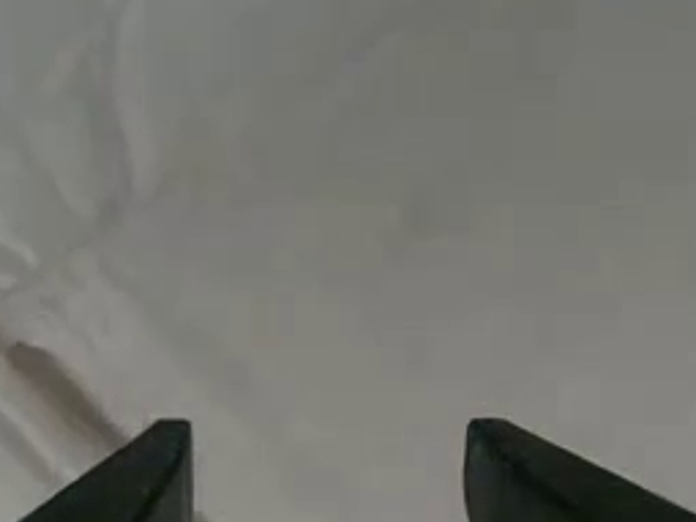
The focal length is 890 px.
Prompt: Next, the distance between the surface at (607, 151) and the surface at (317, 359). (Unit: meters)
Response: About 0.071 m, straight-line.

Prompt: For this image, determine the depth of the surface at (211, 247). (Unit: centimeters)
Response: Maybe 18.1 cm.

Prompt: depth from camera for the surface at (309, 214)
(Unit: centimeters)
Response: Close to 17.8 cm.

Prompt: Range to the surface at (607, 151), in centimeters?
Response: 17.4 cm from the camera.

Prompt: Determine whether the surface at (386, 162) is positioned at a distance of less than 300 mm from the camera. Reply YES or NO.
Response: YES.

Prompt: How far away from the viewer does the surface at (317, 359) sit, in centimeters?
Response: Roughly 18.9 cm from the viewpoint.

